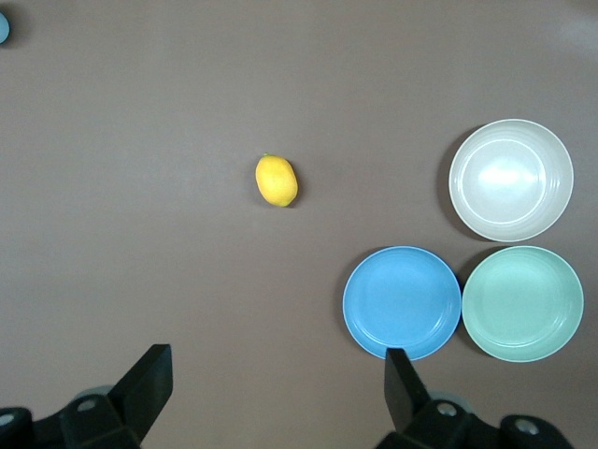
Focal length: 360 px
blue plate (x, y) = x=402, y=302
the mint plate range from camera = 24.1 inches
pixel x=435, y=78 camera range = 23.6 inches
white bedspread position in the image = not in this picture
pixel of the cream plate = x=512, y=180
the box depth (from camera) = not in this picture
